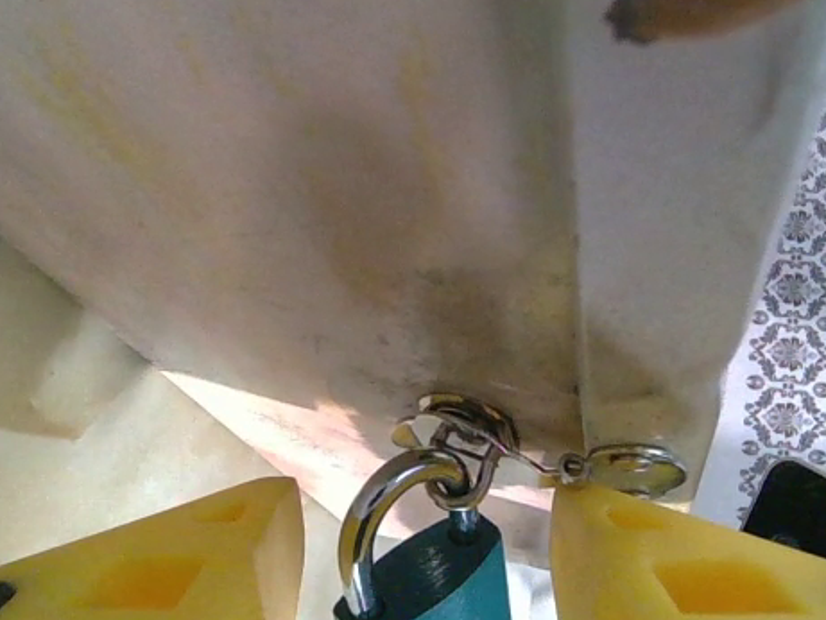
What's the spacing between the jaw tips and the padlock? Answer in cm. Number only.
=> 1.3
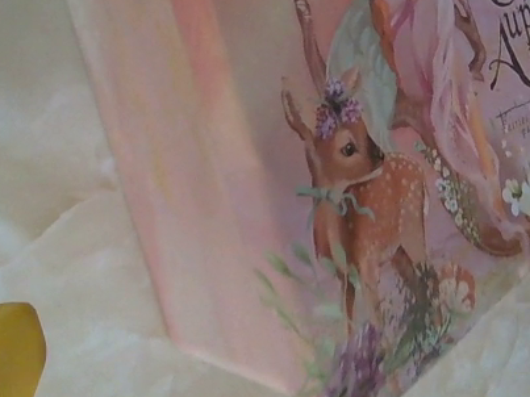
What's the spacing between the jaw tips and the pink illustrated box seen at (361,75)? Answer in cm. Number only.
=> 7.2
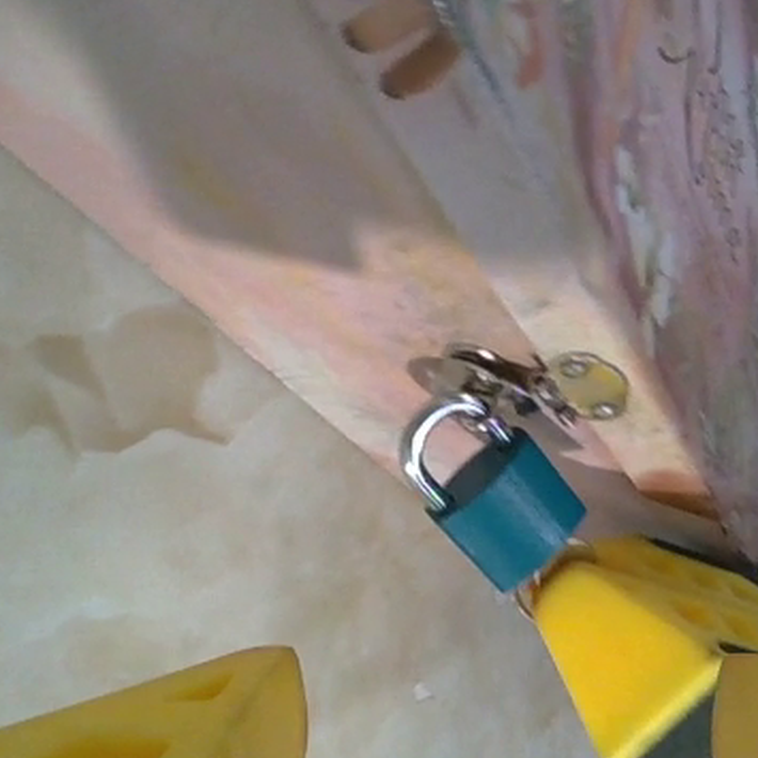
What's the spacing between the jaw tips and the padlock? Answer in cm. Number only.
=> 6.8
